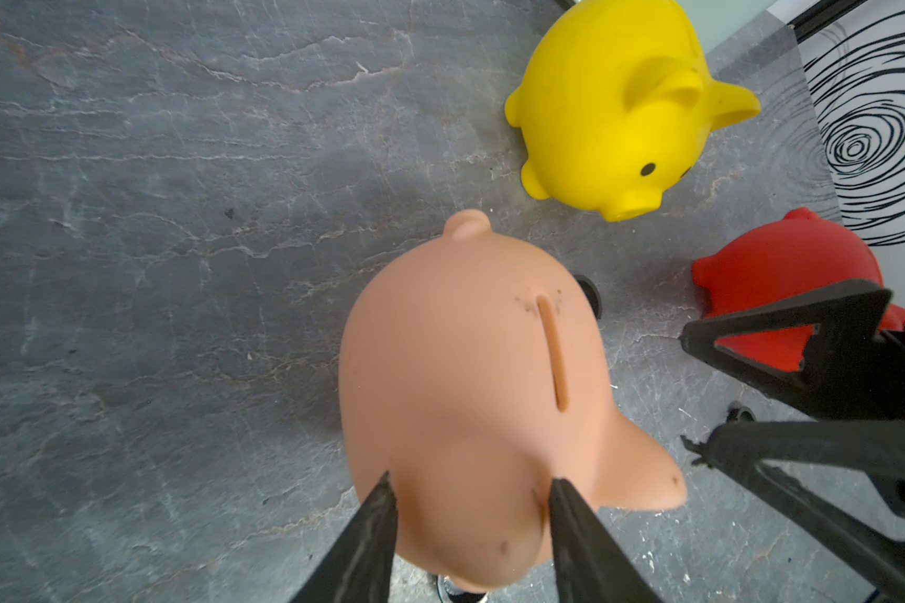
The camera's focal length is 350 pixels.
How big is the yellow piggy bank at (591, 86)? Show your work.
Physical size ≈ 10.8 cm
Opposite edges: (544, 36), (679, 179)
Size in the image = √((679 − 544)² + (179 − 36)²) = 197 px
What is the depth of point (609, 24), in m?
0.176
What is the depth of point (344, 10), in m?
0.204
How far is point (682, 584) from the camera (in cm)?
25.0
